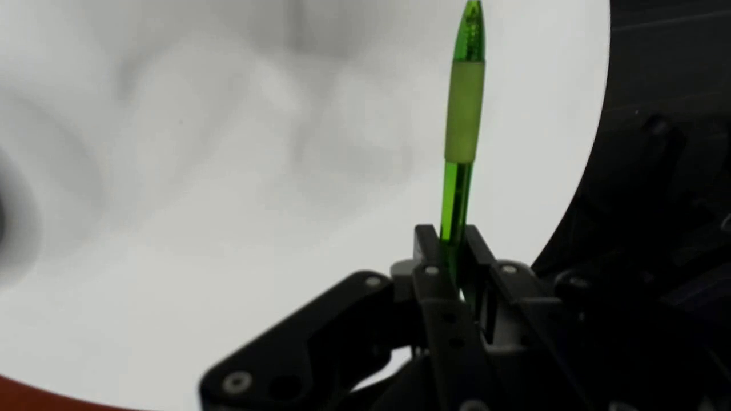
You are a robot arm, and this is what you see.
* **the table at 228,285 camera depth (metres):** 0.37
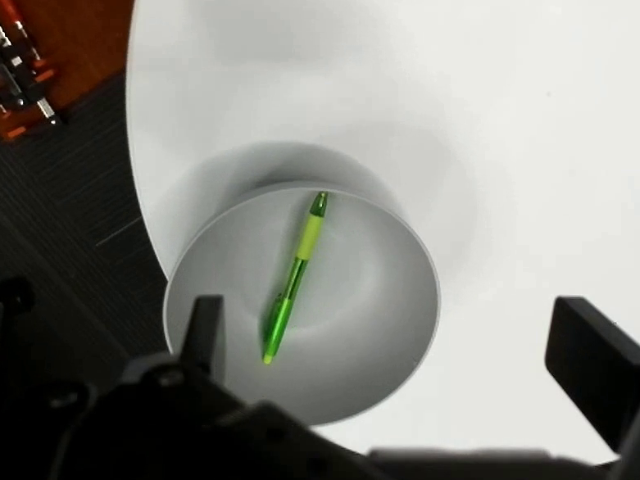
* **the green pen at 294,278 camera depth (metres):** 0.39
